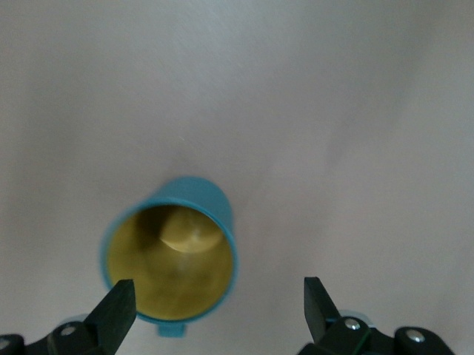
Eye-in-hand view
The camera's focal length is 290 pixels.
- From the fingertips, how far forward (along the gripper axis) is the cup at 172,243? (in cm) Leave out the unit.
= 9
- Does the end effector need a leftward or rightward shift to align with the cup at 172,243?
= left
